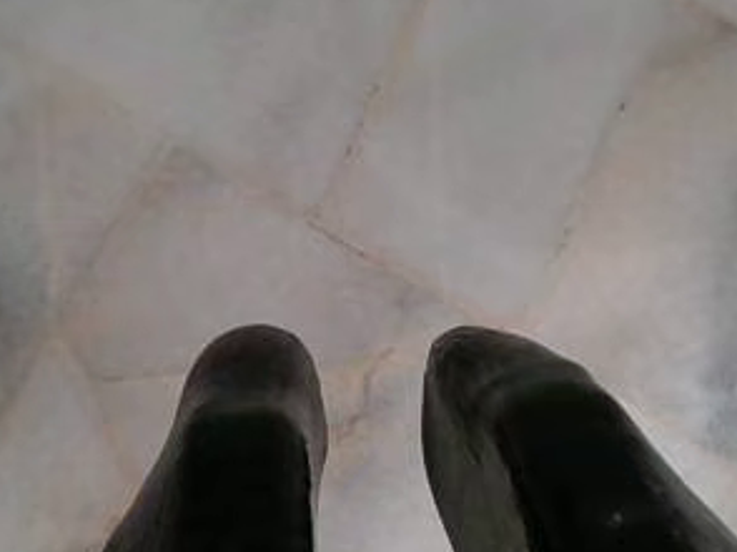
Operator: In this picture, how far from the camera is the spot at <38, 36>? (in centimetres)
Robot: Somewhere near 66.1 centimetres.
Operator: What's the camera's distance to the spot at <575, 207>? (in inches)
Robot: I'd say 26.9 inches.
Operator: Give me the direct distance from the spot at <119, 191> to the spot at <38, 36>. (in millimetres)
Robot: Estimated: 120 millimetres.
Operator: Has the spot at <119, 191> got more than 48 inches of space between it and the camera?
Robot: No.
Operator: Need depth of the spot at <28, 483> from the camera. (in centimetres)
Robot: Estimated at 62.8 centimetres.
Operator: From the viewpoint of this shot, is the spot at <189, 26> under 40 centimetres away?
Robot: No.
